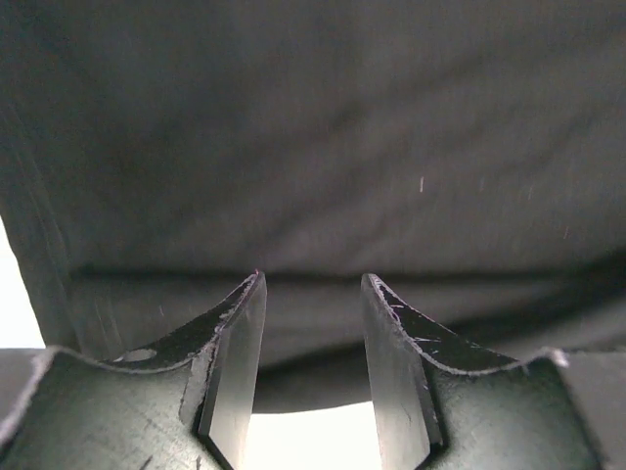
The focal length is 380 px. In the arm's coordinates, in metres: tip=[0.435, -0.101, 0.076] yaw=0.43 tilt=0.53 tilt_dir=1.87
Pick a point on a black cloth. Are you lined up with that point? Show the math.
Black cloth: pixel (431, 146)
Where the gripper would land: (304, 230)
Offset right in the picture ≈ 0.066 m
Offset up in the picture ≈ 0.045 m
Picture right, in the arm's axes = (cos(yaw), sin(yaw)) = (cos(0.43), sin(0.43)) = (0.909, 0.417)
Picture up, in the arm's axes = (-sin(yaw), cos(yaw)) = (-0.417, 0.909)
Move = offset right * picture right + offset up * picture up = 0.066 * (0.909, 0.417) + 0.045 * (-0.417, 0.909) = (0.041, 0.068) m
Target = tip + move = (0.435, -0.101) + (0.041, 0.068) = (0.476, -0.033) m
Distance to move = sqrt(0.041^2 + 0.068^2) = 0.079 m
Lined up (within 0.02 m)? 0.079 >= 0.02, so no
